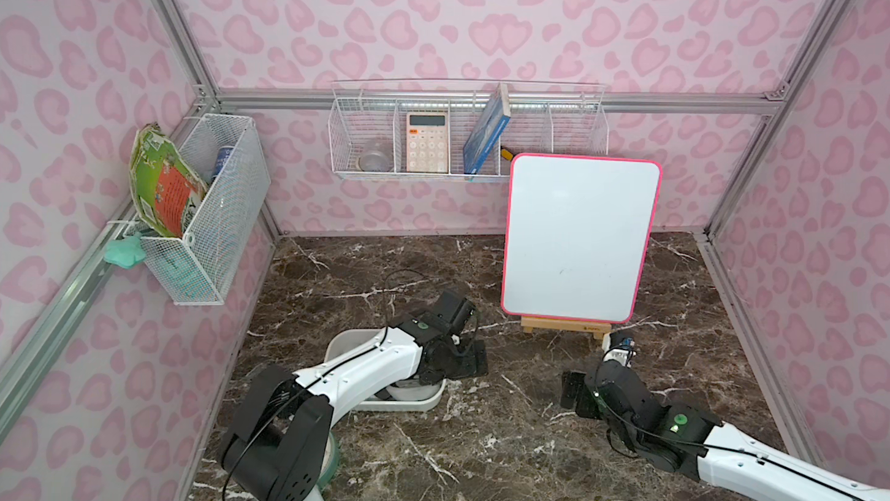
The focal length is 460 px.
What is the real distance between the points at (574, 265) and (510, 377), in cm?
26.8
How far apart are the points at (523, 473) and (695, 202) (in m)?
0.829
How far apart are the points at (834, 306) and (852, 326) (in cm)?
5.2
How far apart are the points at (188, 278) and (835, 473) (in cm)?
123.4
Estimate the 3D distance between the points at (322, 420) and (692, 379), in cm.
79.8
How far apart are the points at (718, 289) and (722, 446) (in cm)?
68.5
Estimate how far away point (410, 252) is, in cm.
119.3
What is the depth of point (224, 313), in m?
1.052
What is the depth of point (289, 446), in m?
0.452
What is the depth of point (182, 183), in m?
0.801
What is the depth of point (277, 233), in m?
1.250
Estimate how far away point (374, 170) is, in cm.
98.8
